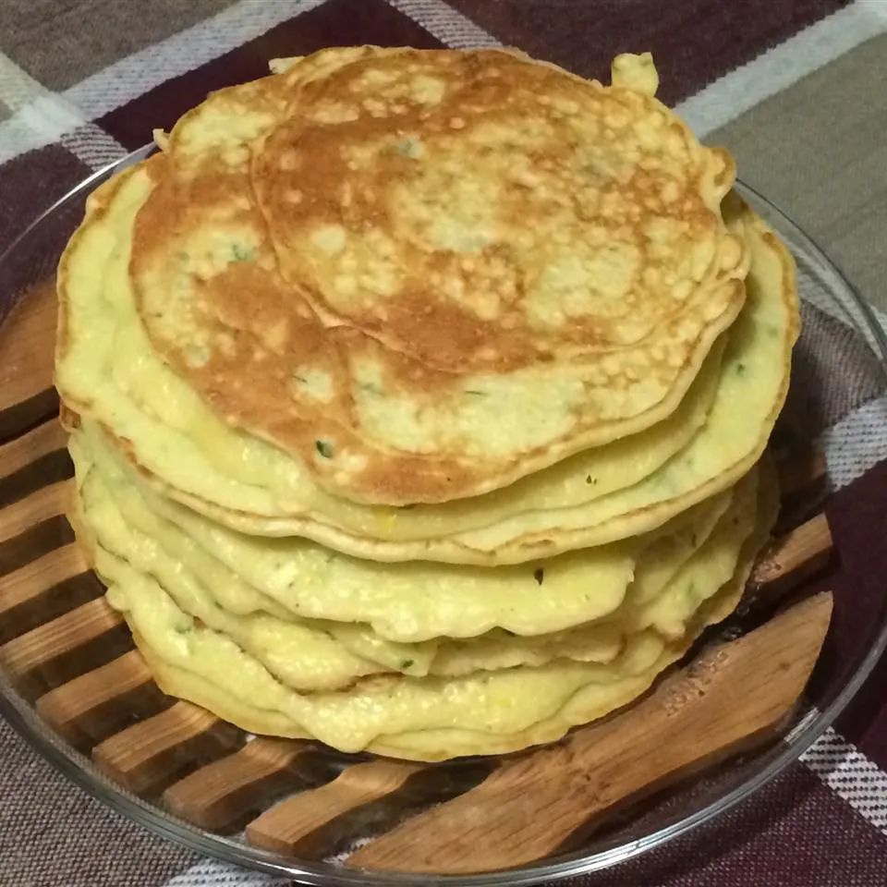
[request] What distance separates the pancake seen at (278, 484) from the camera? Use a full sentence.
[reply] The picture puts the pancake seen at (278, 484) at a depth of 41.1 cm.
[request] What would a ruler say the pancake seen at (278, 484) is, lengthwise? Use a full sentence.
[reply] Tip to tip, the pancake seen at (278, 484) measures about 15.4 cm.
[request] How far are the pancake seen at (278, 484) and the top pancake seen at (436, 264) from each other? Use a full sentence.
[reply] Taking depth into account, the pancake seen at (278, 484) and the top pancake seen at (436, 264) are 6.4 cm apart.
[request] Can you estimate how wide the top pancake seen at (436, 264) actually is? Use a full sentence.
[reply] Side to side, the width of the top pancake seen at (436, 264) is about 14.0 cm.
